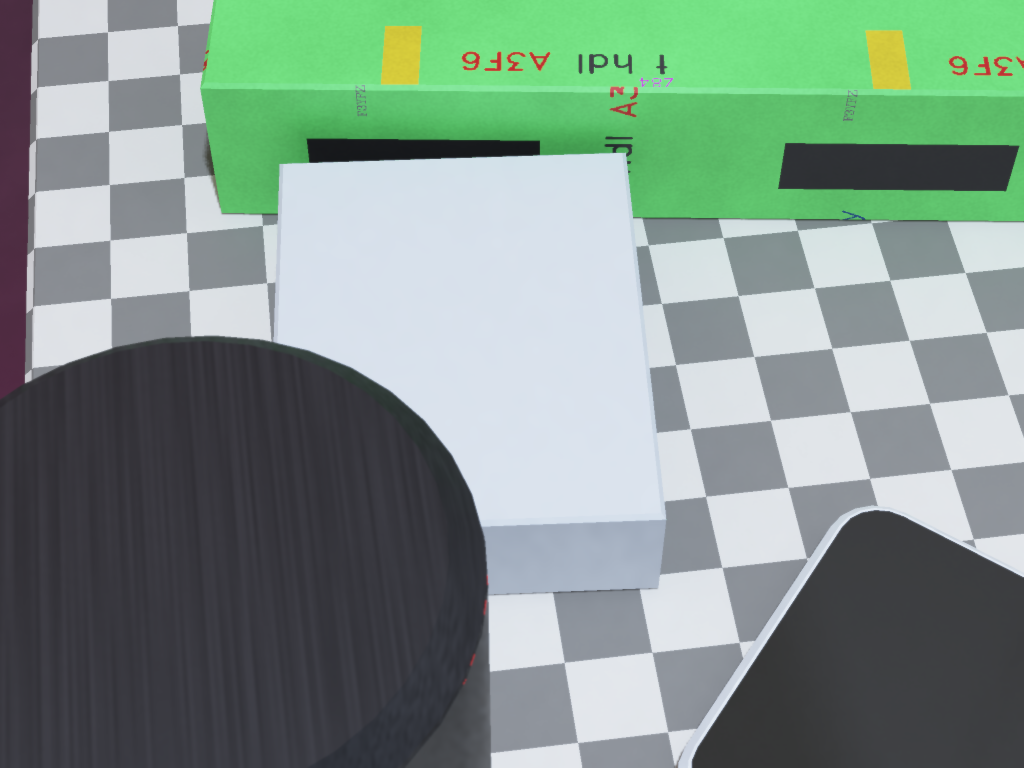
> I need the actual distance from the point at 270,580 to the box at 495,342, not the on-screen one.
149 mm
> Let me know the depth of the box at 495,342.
352 mm
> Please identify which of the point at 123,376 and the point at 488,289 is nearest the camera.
The point at 123,376
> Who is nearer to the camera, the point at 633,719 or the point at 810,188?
The point at 633,719
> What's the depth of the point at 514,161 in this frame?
379 mm
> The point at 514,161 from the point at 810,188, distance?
61 mm
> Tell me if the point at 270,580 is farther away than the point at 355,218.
No
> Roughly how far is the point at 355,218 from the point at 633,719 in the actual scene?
107 mm
